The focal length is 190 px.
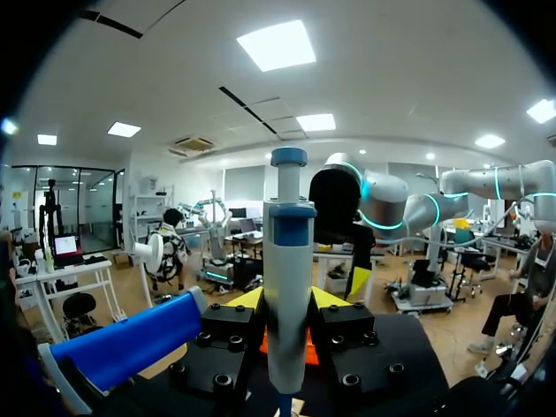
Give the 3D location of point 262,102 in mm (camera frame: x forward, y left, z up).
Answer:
(2344, 222, 1492)

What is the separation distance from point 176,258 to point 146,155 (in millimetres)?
3533

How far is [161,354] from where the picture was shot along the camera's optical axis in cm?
15.7

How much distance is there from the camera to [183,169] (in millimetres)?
4977

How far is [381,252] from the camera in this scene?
5.091ft

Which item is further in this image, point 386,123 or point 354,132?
point 354,132

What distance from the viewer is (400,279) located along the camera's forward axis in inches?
75.54

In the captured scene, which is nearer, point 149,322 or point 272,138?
point 149,322

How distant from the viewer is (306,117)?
271.4 cm

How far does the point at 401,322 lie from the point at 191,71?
2563 mm

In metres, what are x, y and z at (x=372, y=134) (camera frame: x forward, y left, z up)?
(3.197, -1.859, 1.500)

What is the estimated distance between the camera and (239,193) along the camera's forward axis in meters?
6.16

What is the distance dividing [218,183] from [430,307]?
6.60 meters

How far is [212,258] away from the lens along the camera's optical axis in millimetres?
2811

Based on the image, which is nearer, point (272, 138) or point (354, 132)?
point (354, 132)

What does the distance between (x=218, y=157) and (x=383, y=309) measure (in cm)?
475.6

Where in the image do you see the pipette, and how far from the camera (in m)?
(287,289), 0.087 m

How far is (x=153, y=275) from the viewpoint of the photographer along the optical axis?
170.5 cm
